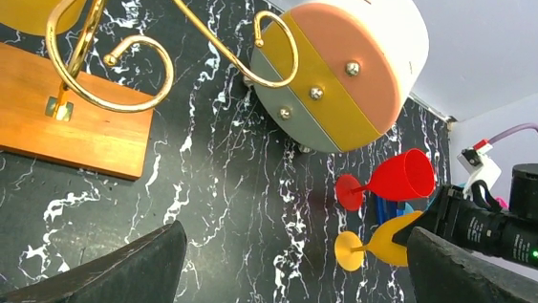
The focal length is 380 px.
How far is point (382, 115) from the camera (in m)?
0.54
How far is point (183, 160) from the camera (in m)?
0.55
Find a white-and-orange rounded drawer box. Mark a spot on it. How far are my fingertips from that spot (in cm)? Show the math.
Where the fingertips would meet: pixel (294, 232), depth ≈ 14.9 cm
White-and-orange rounded drawer box: pixel (359, 32), depth ≈ 47.3 cm
Forward = object depth - fingertip depth = 47.3 - 14.9 = 32.4 cm
Right of the fingertips ≈ 7.9 cm
Down from the fingertips ≈ -21.3 cm
Distance = √(forward² + right² + down²) = √(32.4² + 7.9² + (-21.3)²) = 39.6 cm
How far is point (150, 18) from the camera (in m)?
0.57
